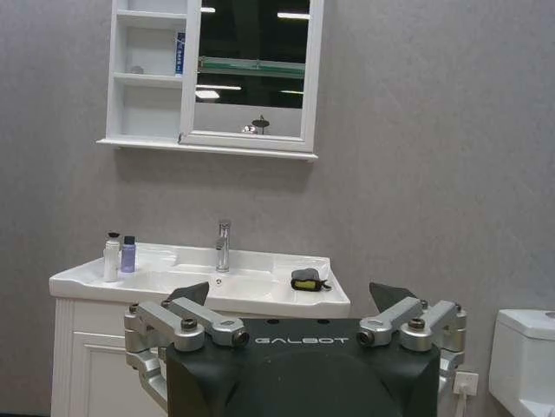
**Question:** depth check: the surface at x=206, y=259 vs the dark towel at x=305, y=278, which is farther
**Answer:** The surface at x=206, y=259

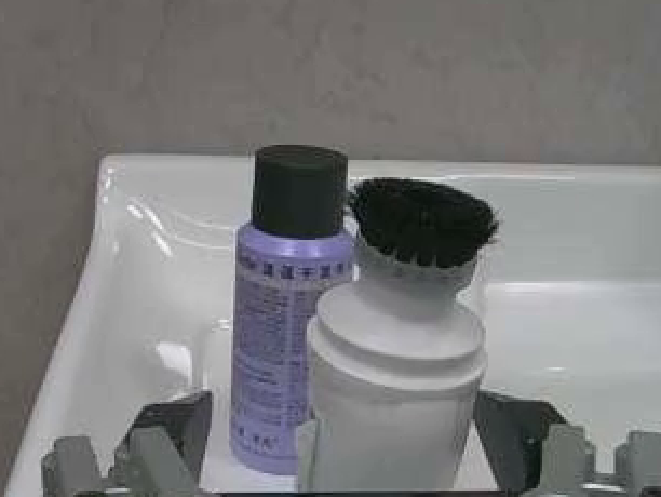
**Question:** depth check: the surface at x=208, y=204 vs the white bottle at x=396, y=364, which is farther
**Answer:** The surface at x=208, y=204

